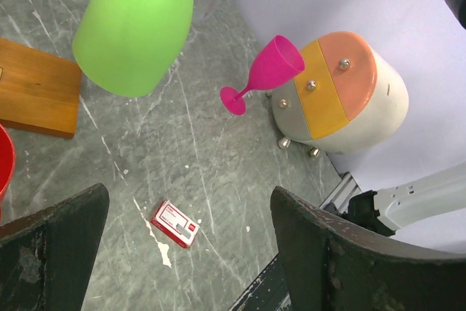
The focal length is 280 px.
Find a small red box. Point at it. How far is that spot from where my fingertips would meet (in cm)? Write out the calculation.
Where the fingertips would meet: at (188, 190), depth ≈ 14.9 cm
Small red box: at (171, 220), depth ≈ 40.7 cm
Forward = object depth − fingertip depth = 40.7 − 14.9 = 25.8 cm
Right of the fingertips ≈ -3.6 cm
Down from the fingertips ≈ 7.5 cm
Distance = √(forward² + right² + down²) = √(25.8² + (-3.6)² + 7.5²) = 27.1 cm
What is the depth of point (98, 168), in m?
0.39
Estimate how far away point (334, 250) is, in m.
0.08
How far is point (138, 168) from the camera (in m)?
0.43
